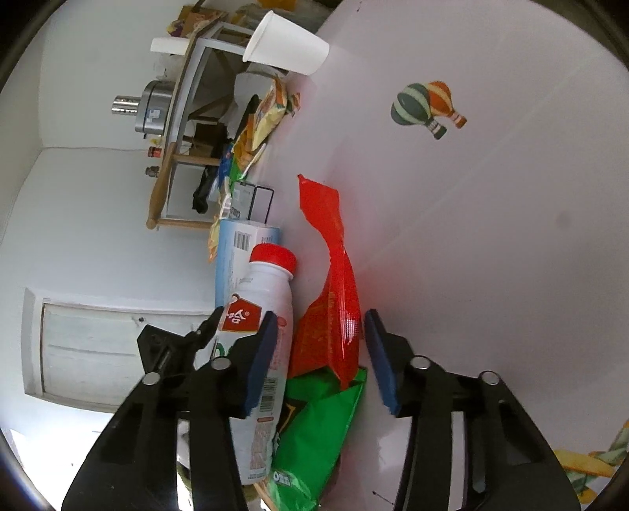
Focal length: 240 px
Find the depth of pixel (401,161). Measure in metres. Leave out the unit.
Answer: 0.120
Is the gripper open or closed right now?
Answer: It's open.
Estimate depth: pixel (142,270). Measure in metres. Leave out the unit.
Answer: 1.570
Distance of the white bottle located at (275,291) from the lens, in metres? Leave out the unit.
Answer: 0.183
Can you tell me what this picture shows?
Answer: A sideways view shows black gripper jaws in front of a red-capped white bottle and colorful packets on a pale surface decorated with hot air balloons, with a cup and a cluttered shelf beyond.
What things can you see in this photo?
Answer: A white bottle with a red cap, red and green packets, a white cup, a light blue and white package, a wooden-trimmed shelf with items on it, a white wall with a recessed panel, and black gripper jaws.
